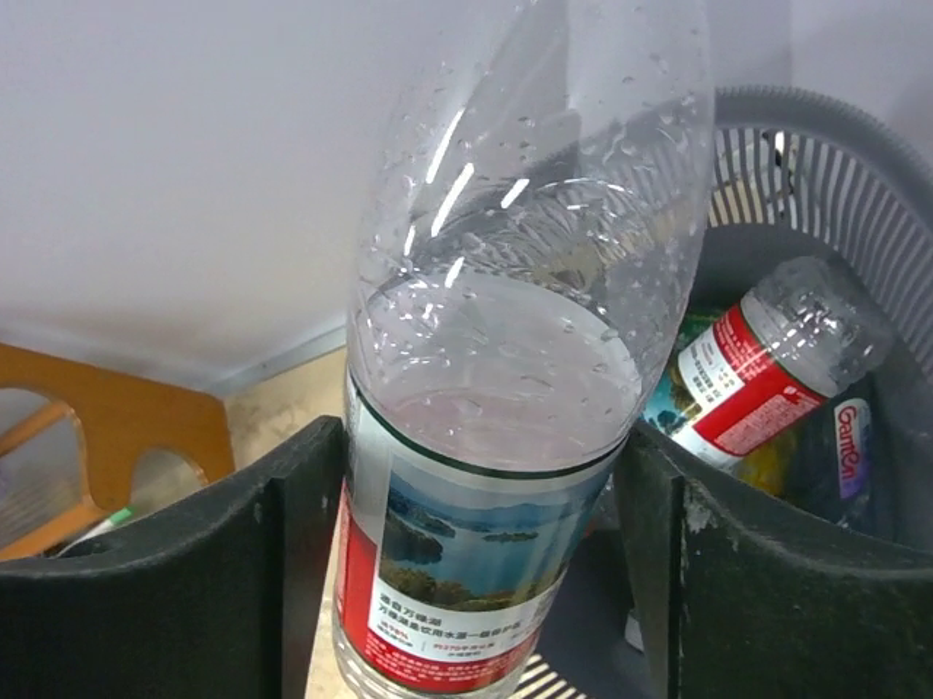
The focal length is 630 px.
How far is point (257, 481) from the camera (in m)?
0.099
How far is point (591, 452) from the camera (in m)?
0.119
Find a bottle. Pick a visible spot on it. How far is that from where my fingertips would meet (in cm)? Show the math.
Where the fingertips would meet: pixel (477, 425), depth ≈ 15.0 cm
Bottle: pixel (801, 338), depth ≈ 28.6 cm
Ahead = object depth − fingertip depth = 28.6 − 15.0 = 13.6 cm
Right of the fingertips ≈ 14.6 cm
Down from the fingertips ≈ -2.5 cm
Total distance = √(ahead² + right² + down²) = √(13.6² + 14.6² + (-2.5)²) = 20.1 cm
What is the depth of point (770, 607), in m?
0.068
